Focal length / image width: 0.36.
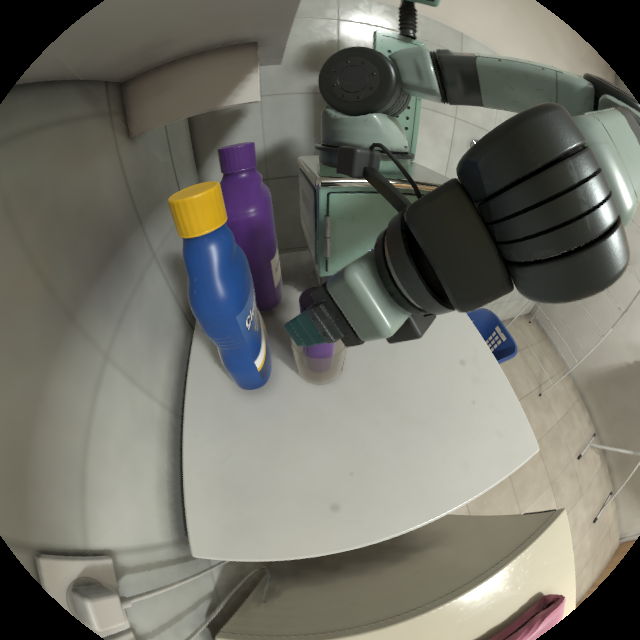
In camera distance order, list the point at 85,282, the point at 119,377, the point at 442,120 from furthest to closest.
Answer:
the point at 442,120 > the point at 119,377 > the point at 85,282

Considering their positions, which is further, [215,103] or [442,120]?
[442,120]

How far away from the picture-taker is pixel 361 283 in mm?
126

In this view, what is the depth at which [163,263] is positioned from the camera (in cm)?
33.4

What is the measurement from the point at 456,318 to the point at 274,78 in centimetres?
71.7

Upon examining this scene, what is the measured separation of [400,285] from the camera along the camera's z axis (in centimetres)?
12.2

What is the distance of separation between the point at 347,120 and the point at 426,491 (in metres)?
0.495

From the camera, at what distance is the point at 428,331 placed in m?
0.395

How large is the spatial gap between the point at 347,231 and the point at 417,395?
261 millimetres

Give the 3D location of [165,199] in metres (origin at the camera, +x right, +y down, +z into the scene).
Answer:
(-0.293, -0.228, 0.331)

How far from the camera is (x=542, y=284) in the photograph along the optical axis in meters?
0.061

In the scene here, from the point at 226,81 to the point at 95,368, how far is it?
378mm

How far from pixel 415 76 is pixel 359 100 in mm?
85

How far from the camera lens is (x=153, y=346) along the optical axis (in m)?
0.280

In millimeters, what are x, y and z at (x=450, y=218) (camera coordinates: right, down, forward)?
(61, -47, 89)

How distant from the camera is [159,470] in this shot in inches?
8.22

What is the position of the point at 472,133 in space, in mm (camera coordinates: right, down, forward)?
(526, -643, 492)

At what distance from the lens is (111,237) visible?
0.623ft

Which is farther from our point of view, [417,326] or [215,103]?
[215,103]

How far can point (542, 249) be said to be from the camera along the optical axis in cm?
5.4

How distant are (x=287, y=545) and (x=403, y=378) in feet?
0.942

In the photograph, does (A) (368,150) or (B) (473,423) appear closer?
(A) (368,150)

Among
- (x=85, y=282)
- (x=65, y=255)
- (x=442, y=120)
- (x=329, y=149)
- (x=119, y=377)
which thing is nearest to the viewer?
(x=65, y=255)
